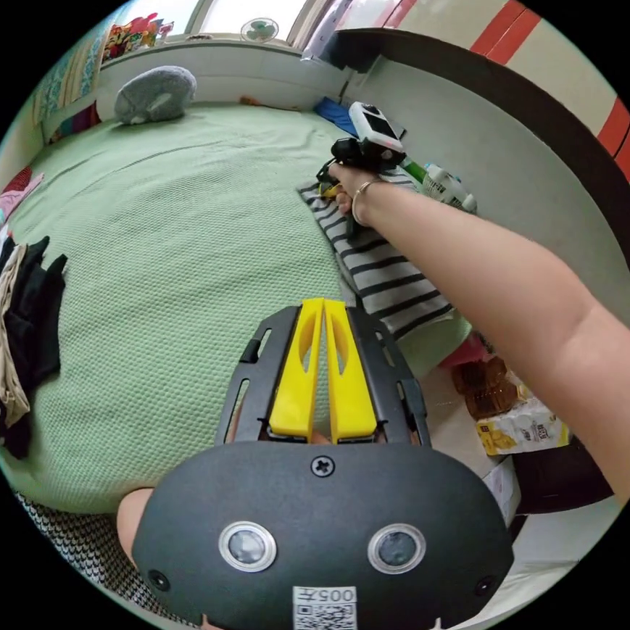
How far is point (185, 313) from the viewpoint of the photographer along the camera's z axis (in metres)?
0.228

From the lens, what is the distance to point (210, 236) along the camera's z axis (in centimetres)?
29.0

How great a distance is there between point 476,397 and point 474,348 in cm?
39.4

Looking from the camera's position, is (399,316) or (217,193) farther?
(217,193)

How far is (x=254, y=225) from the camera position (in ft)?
1.068

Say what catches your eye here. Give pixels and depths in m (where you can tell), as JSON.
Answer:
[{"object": "shirt", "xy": [385, 275], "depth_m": 0.300}, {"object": "grey plush cushion", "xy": [153, 93]}]

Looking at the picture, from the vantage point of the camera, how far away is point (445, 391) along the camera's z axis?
3.022ft

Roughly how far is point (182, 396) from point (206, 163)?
506 millimetres

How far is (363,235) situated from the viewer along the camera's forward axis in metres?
0.323

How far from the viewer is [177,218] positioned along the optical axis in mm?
288

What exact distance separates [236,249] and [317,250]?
0.133 meters

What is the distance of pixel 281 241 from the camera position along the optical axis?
12.76 inches

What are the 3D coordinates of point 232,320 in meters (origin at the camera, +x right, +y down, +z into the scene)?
(-0.104, 0.007, 0.244)

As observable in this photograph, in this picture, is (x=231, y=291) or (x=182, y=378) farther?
(x=231, y=291)

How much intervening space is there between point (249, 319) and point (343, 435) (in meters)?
0.212

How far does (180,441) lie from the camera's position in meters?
0.170

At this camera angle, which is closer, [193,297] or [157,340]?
[157,340]

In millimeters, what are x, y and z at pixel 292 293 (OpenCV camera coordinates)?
(-32, -31, 285)
